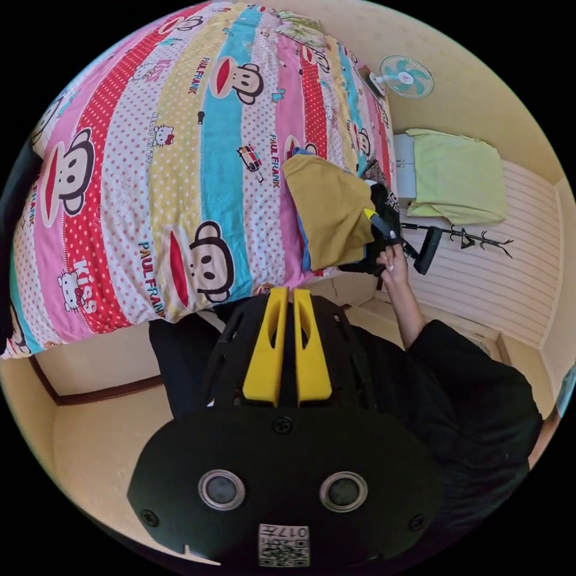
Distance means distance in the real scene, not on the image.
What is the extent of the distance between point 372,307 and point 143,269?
7.836ft

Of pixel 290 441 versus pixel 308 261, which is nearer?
pixel 290 441

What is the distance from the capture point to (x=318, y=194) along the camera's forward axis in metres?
0.443

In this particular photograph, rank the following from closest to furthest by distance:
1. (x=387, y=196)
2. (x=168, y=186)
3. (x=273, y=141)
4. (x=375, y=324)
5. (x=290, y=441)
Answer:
(x=290, y=441)
(x=168, y=186)
(x=273, y=141)
(x=387, y=196)
(x=375, y=324)

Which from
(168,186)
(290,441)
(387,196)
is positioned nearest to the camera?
(290,441)

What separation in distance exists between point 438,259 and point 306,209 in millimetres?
2468

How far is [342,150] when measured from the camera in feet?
1.805

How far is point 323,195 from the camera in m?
0.447

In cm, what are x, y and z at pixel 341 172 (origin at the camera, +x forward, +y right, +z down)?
(44.4, 16.3, -38.7)

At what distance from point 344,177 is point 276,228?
277 millimetres

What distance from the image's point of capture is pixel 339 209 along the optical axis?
0.470 metres

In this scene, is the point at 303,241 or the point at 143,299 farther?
the point at 303,241

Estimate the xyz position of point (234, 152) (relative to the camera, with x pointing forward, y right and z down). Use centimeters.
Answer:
(33.0, -14.5, -36.5)

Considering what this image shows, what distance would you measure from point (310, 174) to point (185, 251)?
0.397 meters

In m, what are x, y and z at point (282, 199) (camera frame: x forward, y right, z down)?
(0.456, -0.023, -0.279)

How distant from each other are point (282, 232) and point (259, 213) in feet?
0.293

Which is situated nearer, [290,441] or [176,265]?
[290,441]

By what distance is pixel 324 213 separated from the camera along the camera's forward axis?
18.36 inches

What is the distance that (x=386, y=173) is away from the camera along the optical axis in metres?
0.808

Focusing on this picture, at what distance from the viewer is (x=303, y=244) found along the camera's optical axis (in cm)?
52.3

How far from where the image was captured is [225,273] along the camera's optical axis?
0.406 m

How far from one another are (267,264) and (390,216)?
561mm

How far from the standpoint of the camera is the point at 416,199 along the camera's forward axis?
142.2cm
